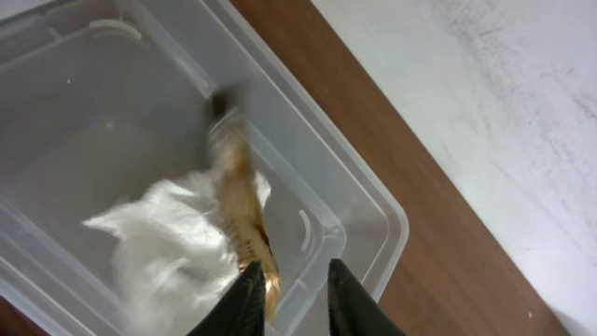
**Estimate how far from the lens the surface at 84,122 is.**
23.7 centimetres

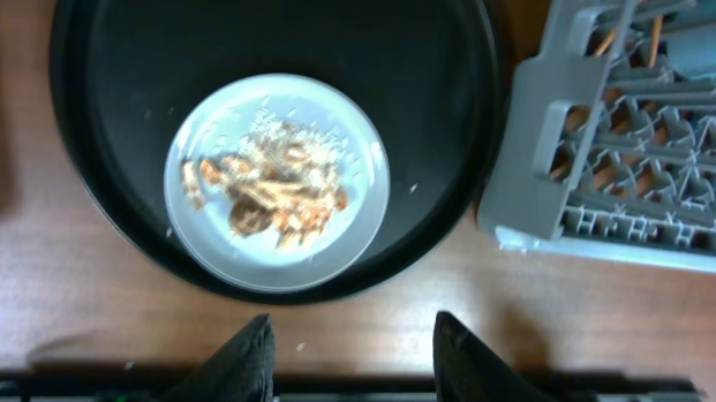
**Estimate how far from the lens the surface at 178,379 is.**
36.7 centimetres

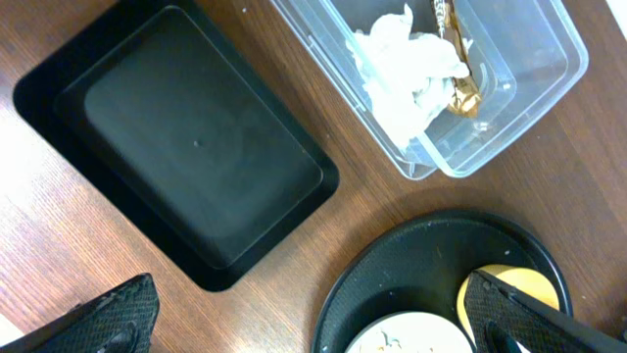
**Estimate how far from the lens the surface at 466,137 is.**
39.5 centimetres

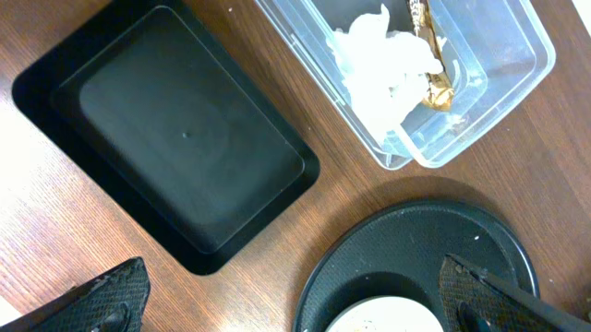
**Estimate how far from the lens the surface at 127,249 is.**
34.5 centimetres

